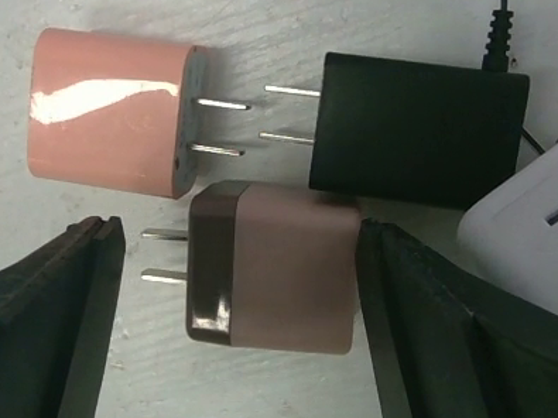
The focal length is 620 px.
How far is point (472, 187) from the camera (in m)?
0.15
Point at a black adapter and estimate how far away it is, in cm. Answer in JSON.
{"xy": [418, 129], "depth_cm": 14.9}
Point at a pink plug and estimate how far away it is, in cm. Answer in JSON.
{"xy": [110, 113], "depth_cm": 15.9}
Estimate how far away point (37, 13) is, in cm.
18.9
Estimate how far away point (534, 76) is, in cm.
16.4
